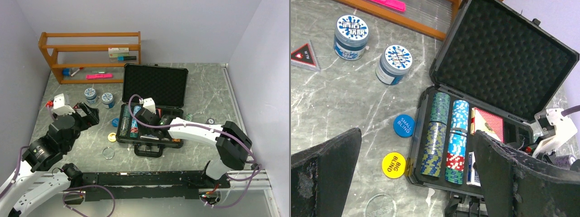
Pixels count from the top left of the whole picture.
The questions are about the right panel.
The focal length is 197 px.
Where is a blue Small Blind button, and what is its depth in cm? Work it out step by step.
Pixel: (404, 125)
Endpoints: (404, 114), (404, 137)
Size in the image = 137 - 114 = 23 px
True size ≈ 5.1 cm
Depth = focal length · true size / size in the image = 197 · 5.1 / 23 = 43.7 cm
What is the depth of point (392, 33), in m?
0.50
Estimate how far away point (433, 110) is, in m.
0.41
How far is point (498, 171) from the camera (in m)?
0.10
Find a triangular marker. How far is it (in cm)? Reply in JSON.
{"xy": [301, 56], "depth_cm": 37.8}
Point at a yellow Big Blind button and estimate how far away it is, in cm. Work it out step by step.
Pixel: (394, 165)
Endpoints: (393, 152), (393, 178)
Size in the image = 178 - 152 = 26 px
True size ≈ 5.1 cm
Depth = focal length · true size / size in the image = 197 · 5.1 / 26 = 38.6 cm
